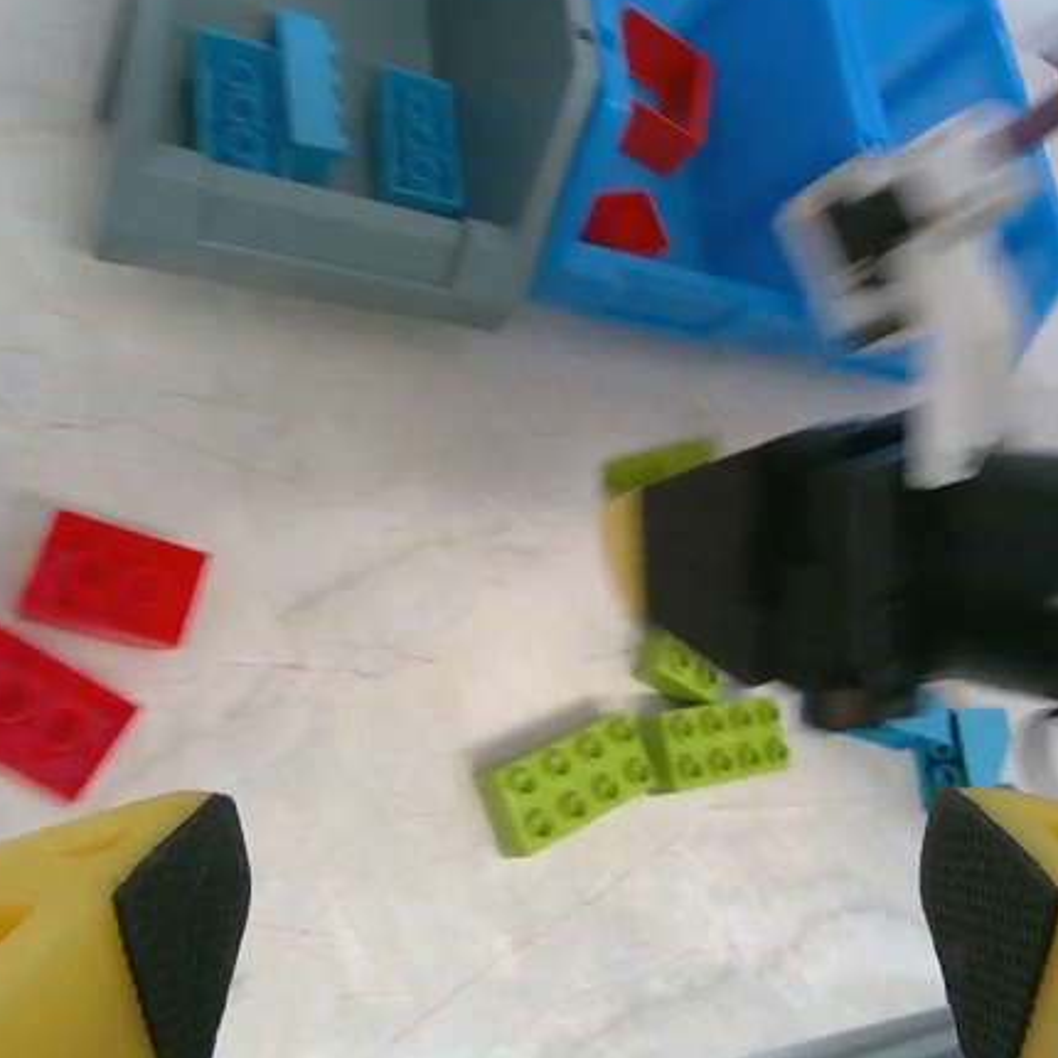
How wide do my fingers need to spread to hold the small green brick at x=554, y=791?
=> Approx. 3.2 cm
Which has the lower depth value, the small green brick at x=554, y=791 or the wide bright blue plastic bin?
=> The small green brick
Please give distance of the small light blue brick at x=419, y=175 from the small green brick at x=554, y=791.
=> Approx. 25.0 cm
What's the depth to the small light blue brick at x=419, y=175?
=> Approx. 40.0 cm
